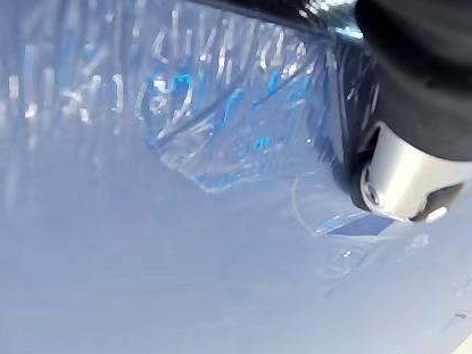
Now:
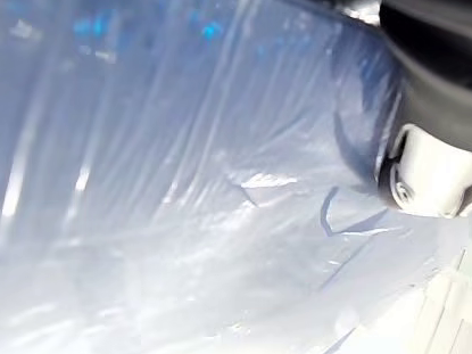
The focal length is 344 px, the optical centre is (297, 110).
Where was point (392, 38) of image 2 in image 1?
on the gripper
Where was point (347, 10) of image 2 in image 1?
moved
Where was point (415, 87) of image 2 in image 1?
moved
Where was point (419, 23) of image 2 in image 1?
on the gripper
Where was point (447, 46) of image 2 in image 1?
on the gripper
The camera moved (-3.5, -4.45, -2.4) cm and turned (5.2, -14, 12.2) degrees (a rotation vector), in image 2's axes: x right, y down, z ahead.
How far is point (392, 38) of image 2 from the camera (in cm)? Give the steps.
In image 1: it moves with the camera, so can't triangulate
Depth ≈ 6.9 cm
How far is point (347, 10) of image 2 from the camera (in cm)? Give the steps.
In image 1: it moved, so can't triangulate
Depth ≈ 5.9 cm
